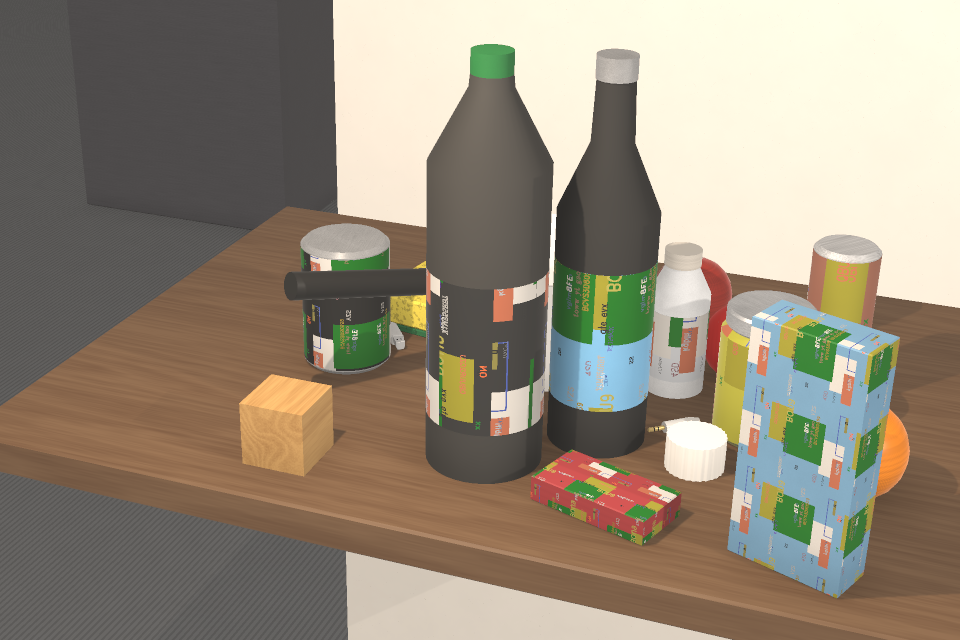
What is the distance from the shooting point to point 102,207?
4072 mm

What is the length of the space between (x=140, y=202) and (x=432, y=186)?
318.1 centimetres

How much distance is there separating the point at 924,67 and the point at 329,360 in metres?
0.68

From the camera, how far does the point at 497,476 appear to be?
1.05 m

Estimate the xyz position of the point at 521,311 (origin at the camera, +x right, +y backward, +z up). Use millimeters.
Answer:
(29, -1005, 6)

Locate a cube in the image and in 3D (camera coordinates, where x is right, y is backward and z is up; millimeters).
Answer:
(286, 424), at (-140, -1047, -76)

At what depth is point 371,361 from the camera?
121.0cm

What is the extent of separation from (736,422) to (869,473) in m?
0.19

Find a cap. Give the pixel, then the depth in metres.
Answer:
[695,451], 1.053 metres

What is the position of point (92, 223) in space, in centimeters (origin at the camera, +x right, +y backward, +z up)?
(-106.3, -395.7, 26.5)

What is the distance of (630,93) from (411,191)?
2.339 feet

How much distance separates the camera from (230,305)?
1.33 metres

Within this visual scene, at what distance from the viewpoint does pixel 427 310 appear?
1.03 metres

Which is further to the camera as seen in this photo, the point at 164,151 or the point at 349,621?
the point at 164,151

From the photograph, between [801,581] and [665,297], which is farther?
[665,297]

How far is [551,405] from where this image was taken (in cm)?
110.3

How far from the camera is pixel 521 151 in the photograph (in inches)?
37.99

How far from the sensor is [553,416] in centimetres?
110.1

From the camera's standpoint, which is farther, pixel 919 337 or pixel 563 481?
pixel 919 337
